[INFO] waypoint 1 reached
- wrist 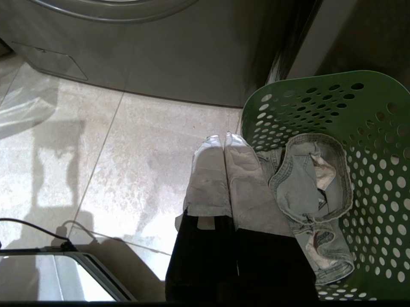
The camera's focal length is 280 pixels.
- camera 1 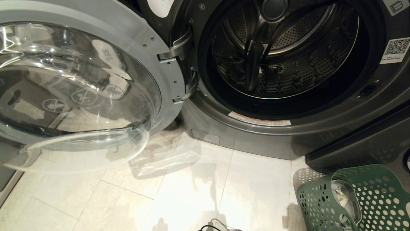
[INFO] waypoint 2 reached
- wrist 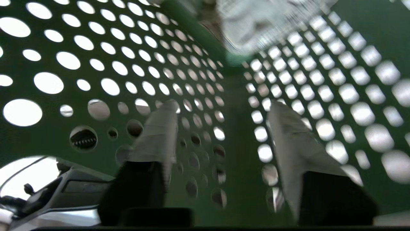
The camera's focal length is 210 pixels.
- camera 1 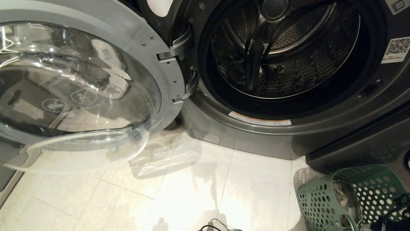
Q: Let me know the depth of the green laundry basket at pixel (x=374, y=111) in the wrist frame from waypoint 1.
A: 48.7 cm.
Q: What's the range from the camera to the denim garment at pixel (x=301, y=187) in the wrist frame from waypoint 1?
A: 60.4 cm.
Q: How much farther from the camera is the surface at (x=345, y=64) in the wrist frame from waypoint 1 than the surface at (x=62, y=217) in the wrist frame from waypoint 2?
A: 9.0 cm.
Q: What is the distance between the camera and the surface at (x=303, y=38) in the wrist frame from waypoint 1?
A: 45.7 cm.
